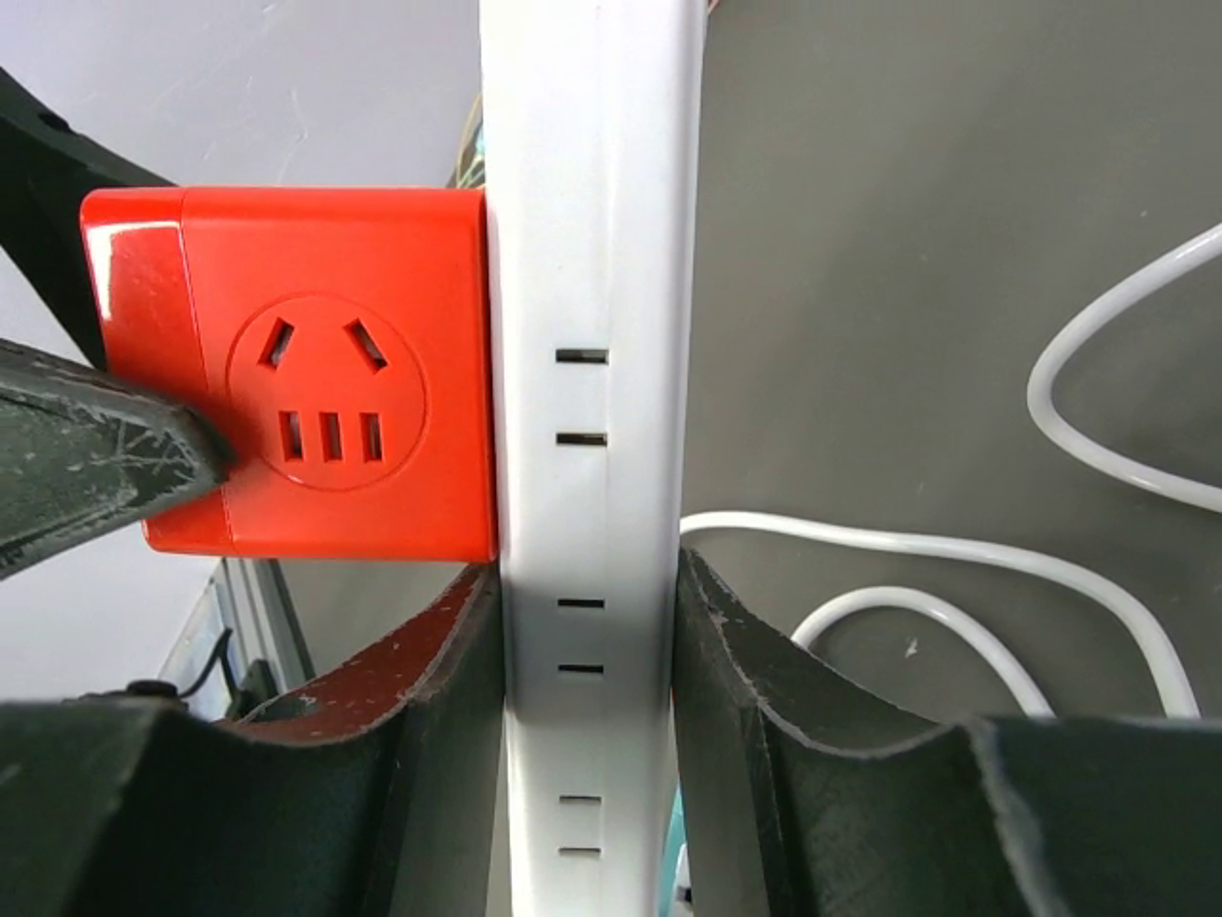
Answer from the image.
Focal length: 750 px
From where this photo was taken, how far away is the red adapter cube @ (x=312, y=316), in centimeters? ~11.0 cm.
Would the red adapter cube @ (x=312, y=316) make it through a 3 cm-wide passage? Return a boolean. False
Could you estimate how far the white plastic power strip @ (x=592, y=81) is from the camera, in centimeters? ~9.7 cm.
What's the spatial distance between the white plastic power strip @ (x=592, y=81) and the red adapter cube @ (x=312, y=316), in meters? ~0.052 m.
